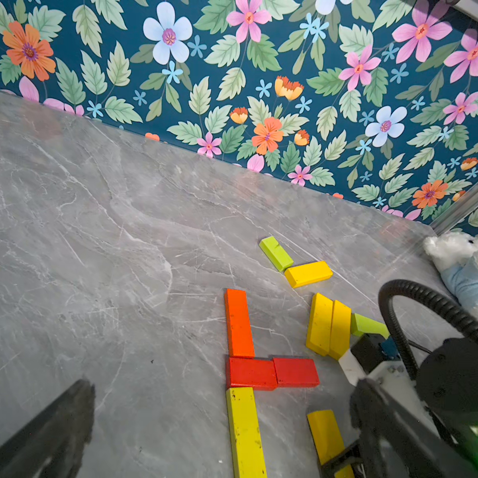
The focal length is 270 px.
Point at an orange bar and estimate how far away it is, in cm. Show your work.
Location: (238, 316)
Edge pixels: (236, 289), (242, 356)
Size in the image = sqrt((242 - 236)^2 + (356 - 289)^2) = 67 px
Real size: about 8.5 cm
Depth = focal length * real size / size in the image = 270 * 8.5 / 67 = 34.3 cm
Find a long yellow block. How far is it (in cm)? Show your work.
Location: (240, 397)
Edge pixels: (230, 434), (259, 431)
Size in the image = sqrt((259 - 230)^2 + (434 - 431)^2) = 29 px
Real size: about 3.1 cm
Depth = focal length * real size / size in the image = 270 * 3.1 / 29 = 28.9 cm
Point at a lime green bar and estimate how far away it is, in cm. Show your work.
Location: (275, 251)
Edge pixels: (264, 238), (287, 267)
Size in the image = sqrt((287 - 264)^2 + (267 - 238)^2) = 37 px
Real size: about 6.3 cm
Depth = focal length * real size / size in the image = 270 * 6.3 / 37 = 46.0 cm
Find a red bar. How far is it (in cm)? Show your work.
Location: (248, 372)
Edge pixels: (226, 372), (276, 376)
Size in the image = sqrt((276 - 226)^2 + (376 - 372)^2) = 50 px
Real size: about 6.2 cm
Depth = focal length * real size / size in the image = 270 * 6.2 / 50 = 33.5 cm
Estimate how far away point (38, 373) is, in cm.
26.0
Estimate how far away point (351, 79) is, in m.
0.546
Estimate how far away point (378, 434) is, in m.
0.082
